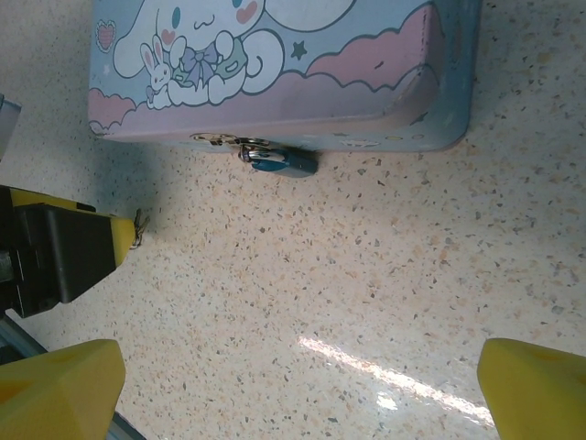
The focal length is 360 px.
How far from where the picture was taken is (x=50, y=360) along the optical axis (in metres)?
0.079

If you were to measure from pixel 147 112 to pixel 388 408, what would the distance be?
0.576 ft

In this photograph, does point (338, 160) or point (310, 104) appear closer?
point (310, 104)

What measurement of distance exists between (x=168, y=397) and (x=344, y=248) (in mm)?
192

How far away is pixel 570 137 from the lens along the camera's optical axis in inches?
5.09

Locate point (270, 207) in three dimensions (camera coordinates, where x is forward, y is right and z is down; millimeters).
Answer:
(212, -14, -9)

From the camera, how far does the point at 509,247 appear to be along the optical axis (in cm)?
14.1

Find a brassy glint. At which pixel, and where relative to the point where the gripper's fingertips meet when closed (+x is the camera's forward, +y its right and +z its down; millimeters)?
[265,155], offset (72, -15, -66)

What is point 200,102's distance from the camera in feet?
0.444

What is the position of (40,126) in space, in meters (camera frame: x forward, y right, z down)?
(0.412, -0.294, -0.113)

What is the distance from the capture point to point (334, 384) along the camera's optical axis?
187 mm

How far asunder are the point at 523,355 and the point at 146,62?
0.561 feet

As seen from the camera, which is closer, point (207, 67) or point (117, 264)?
point (207, 67)

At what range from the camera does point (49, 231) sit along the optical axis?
204 millimetres

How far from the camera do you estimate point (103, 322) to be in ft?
1.079

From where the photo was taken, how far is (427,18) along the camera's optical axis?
0.288ft

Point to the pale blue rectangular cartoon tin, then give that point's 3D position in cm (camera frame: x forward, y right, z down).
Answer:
(302, 64), at (10.8, 0.3, -4.8)

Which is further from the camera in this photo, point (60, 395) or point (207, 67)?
point (207, 67)
